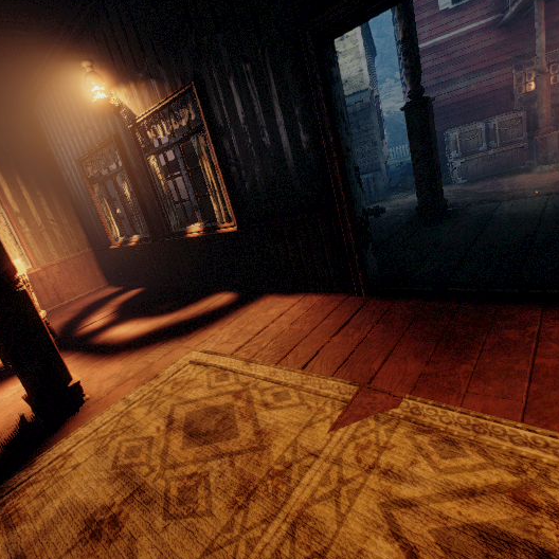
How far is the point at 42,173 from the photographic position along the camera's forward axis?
631 centimetres

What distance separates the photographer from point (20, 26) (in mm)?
4131

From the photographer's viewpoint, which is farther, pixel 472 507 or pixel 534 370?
pixel 534 370

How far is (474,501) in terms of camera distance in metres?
1.32

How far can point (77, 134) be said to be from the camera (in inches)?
218

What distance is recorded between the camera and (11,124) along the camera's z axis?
591 cm

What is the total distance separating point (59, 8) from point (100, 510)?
5486 millimetres

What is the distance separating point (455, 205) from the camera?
9.67m

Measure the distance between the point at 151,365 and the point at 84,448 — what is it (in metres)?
0.98

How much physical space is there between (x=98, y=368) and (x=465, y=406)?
10.3 feet

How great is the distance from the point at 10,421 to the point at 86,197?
473 centimetres

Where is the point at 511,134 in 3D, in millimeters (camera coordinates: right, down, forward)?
(7406, -4653, 11365)

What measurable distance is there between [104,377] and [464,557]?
9.75ft

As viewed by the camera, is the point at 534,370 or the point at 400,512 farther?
the point at 534,370

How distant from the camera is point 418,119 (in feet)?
15.8

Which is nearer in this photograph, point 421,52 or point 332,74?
point 332,74

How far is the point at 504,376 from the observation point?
1.91m

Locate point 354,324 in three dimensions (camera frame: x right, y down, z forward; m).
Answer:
(0.60, 0.37, 2.85)

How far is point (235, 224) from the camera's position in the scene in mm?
3974

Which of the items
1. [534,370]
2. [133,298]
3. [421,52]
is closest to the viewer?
[534,370]

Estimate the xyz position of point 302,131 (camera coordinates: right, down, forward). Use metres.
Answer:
(0.20, -1.34, 3.08)

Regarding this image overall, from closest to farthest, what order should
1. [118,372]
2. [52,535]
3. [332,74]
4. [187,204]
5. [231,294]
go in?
[52,535] < [332,74] < [118,372] < [231,294] < [187,204]

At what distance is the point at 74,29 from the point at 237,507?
5.75 meters
